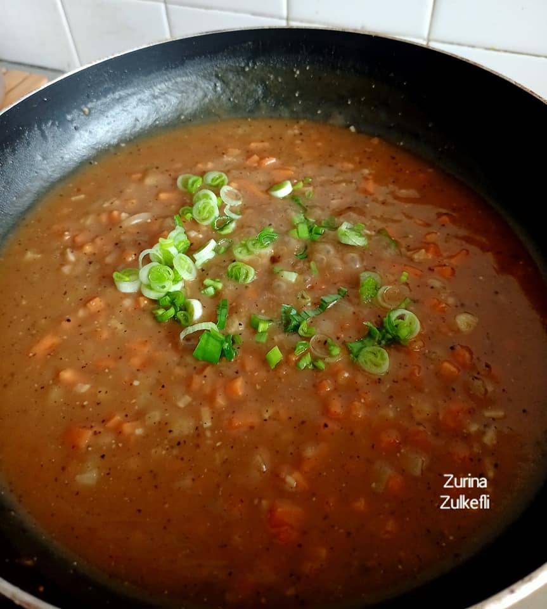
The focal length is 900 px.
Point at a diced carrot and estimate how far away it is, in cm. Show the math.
Position in the image: (286, 521)
Endpoints: (283, 499), (288, 543)
Size in the image = sqrt((288 - 283)^2 + (543 - 499)^2) = 44 px
Physical size ≈ 1.7 cm
Distance = focal length * physical size / size in the image = 900 * 1.7 / 44 = 34.8 cm
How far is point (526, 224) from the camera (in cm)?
44.1
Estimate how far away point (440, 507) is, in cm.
34.9
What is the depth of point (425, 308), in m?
0.41
